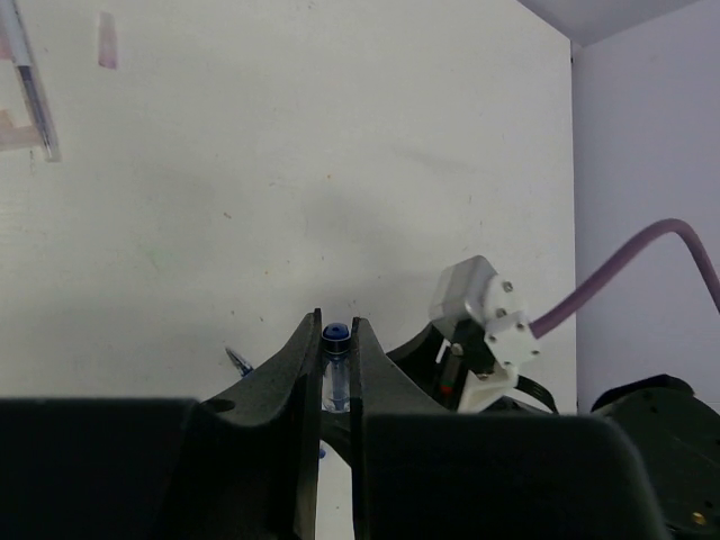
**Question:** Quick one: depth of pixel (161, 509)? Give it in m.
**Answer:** 0.037 meters.

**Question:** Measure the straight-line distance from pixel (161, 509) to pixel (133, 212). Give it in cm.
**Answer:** 30.4 centimeters.

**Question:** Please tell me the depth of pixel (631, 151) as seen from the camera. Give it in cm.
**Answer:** 72.0 centimeters.

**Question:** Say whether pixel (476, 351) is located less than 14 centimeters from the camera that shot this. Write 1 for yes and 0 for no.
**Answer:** 0

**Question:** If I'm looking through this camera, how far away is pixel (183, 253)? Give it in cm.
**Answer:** 32.2 centimeters.

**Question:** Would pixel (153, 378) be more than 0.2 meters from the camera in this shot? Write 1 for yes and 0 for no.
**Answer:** 1

